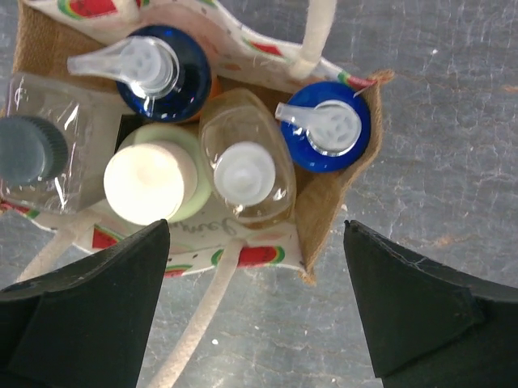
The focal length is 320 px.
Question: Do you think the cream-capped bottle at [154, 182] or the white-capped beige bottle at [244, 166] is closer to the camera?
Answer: From the camera's viewpoint, the closer of the cream-capped bottle at [154, 182] and the white-capped beige bottle at [244, 166] is the white-capped beige bottle.

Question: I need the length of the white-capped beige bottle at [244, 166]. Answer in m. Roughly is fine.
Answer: Tip to tip, the white-capped beige bottle at [244, 166] measures about 0.09 m.

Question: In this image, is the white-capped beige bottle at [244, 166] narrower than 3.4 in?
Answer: yep

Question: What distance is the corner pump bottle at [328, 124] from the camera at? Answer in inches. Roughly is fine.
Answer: In this image, the depth of the corner pump bottle at [328, 124] is roughly 6 in.

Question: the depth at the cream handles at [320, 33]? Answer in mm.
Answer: From the viewpoint of this photo, the cream handles at [320, 33] is 142 mm away.

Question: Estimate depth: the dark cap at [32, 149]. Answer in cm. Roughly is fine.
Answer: In this image, the depth of the dark cap at [32, 149] is roughly 15 cm.

